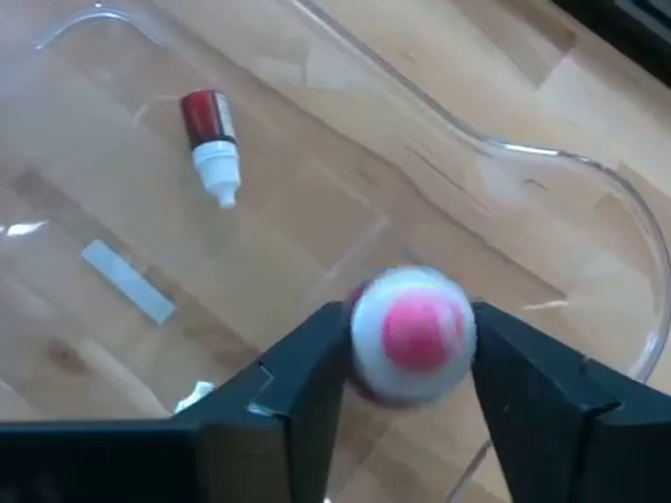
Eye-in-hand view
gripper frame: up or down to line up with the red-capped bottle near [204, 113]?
up
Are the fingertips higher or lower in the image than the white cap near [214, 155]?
lower
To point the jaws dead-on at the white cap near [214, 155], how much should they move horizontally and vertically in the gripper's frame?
left 0.077 m, then up 0.026 m
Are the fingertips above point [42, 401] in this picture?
yes
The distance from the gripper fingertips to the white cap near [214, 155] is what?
0.126 m
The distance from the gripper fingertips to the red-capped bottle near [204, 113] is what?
0.140 m
